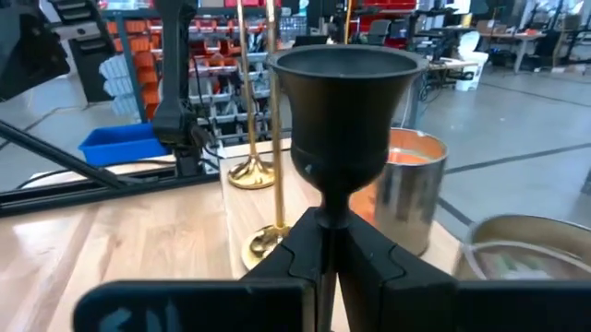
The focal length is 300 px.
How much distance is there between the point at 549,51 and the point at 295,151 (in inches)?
298.28

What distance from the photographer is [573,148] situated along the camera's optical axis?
282.2 centimetres

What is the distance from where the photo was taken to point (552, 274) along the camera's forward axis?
0.464 feet

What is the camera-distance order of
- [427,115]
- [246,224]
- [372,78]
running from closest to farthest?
[372,78], [246,224], [427,115]

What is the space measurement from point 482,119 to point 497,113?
35.7 cm

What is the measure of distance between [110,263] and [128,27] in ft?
8.465

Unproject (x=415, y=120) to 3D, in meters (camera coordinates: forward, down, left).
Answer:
(3.351, -0.528, -1.383)

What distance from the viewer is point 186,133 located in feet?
1.967

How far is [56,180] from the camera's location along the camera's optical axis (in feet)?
2.206

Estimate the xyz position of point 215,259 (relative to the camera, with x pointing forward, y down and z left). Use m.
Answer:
(0.462, 0.144, 0.120)

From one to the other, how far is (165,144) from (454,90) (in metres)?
5.340

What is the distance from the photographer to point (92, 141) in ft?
7.251

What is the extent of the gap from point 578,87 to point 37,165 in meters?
7.439

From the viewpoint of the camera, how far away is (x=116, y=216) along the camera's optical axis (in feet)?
1.879

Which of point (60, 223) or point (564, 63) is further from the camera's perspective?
point (564, 63)

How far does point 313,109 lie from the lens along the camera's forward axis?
71 millimetres

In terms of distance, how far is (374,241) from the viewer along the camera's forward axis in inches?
2.97

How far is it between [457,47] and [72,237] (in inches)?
172.29

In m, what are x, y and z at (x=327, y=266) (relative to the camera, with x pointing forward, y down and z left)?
(0.085, 0.028, -0.010)

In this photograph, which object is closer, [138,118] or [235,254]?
[235,254]

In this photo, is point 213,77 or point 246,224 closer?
point 246,224

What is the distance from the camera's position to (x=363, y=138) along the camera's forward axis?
0.241 ft

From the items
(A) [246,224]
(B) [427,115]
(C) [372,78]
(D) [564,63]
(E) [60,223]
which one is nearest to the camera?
(C) [372,78]
